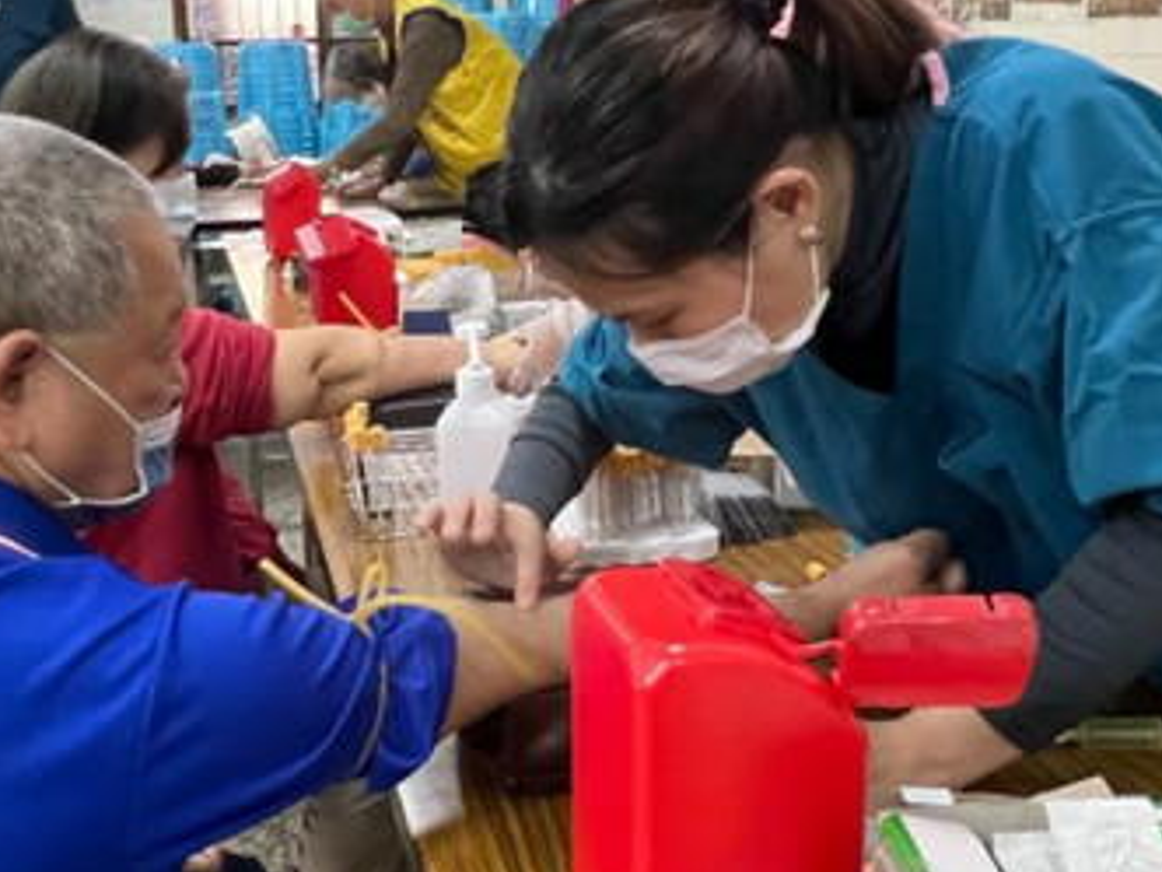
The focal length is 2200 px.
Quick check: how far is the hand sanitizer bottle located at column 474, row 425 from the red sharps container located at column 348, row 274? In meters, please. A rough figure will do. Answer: 0.87
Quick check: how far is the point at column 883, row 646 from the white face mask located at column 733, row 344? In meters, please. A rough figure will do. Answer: 0.38
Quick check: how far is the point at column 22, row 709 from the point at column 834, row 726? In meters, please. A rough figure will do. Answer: 0.51
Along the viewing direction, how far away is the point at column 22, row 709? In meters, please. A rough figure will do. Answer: 1.38
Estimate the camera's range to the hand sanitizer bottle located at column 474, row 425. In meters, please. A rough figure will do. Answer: 1.98
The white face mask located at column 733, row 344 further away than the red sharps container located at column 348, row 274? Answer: nope
